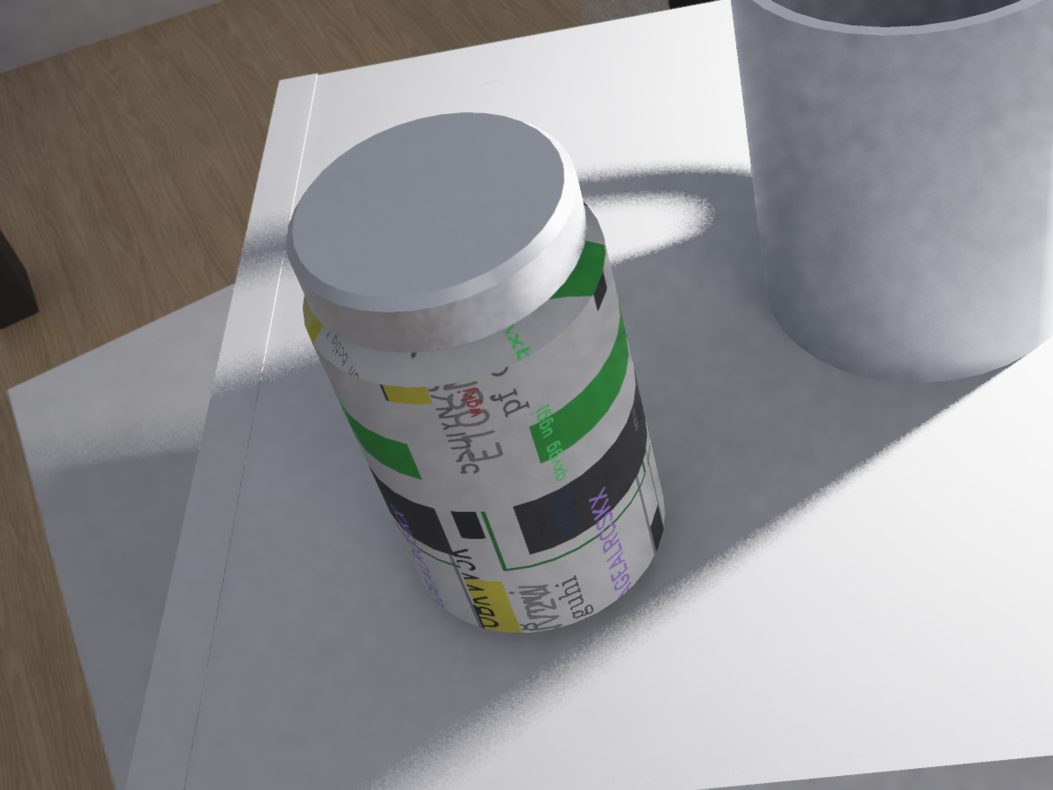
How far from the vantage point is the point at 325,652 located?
0.349 meters

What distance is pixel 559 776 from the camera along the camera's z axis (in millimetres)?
312

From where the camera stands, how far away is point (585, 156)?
0.463m

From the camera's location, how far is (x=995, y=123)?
0.307m

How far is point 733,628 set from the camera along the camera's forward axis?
0.329 m

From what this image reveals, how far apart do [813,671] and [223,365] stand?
8.19 inches

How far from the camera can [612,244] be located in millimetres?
430

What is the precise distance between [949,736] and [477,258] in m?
0.145

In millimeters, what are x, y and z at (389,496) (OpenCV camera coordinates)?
(-31, 23, 314)

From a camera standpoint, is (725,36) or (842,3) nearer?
(842,3)

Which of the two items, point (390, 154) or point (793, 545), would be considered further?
point (793, 545)

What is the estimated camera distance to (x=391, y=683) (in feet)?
1.111

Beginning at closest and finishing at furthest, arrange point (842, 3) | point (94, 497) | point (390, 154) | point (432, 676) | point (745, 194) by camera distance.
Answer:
point (390, 154) → point (432, 676) → point (842, 3) → point (745, 194) → point (94, 497)

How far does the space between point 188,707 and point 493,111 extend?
24.1 cm

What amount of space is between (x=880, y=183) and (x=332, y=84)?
26.6 centimetres

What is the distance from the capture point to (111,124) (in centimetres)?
280.6

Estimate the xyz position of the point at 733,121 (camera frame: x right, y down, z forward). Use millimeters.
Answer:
(68, -90, 459)
